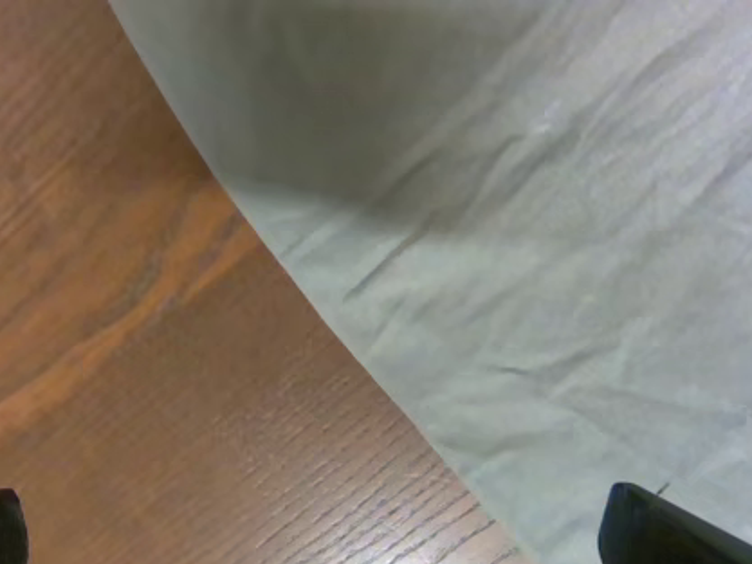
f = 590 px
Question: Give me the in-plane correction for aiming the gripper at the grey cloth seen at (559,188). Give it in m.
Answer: 0.09 right; 0.03 up

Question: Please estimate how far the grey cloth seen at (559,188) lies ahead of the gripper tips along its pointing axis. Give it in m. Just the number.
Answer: 0.14

